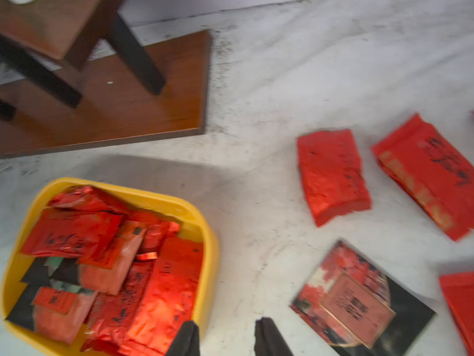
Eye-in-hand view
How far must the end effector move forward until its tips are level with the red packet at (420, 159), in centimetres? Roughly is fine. 15
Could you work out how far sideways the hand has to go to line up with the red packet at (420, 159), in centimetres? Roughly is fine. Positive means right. 18
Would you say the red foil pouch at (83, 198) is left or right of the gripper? left
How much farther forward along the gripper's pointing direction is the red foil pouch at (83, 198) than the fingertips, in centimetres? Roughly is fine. 16
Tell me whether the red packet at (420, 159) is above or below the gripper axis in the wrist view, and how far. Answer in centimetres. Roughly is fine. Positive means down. -2
